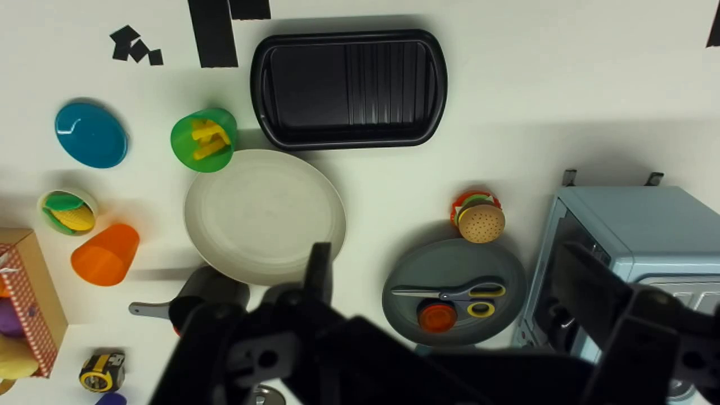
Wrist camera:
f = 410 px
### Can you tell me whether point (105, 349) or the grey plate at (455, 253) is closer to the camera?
The grey plate at (455, 253).

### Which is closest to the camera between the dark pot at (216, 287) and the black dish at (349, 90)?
The black dish.

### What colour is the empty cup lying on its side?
The empty cup is orange.

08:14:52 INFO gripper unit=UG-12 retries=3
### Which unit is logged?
The logged unit is UG-12.

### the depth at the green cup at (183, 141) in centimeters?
Approx. 53.3 centimeters.

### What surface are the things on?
They are on a plain white surface.

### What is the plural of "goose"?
Geese

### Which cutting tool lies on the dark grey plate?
Scissors

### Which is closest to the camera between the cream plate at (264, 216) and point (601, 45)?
Point (601, 45).

